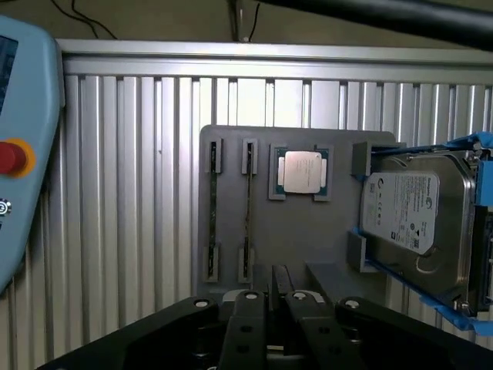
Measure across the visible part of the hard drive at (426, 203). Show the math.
Actual span ≈ 10.1 cm
Endpoints: (426, 151), (426, 294)
Apparent span = 294 - 151 = 143 px
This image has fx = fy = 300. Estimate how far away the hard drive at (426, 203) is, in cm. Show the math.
Distance from the camera = focal length · actual span / apparent span = 300 · 10.1 / 143 = 21.2 cm
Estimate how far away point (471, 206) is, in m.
0.18
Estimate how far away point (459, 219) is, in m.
0.18
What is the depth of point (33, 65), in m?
0.28
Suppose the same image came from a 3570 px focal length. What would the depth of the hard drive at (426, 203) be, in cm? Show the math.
Distance from the camera = focal length · actual span / apparent span = 3570 · 10.1 / 143 = 252.1 cm
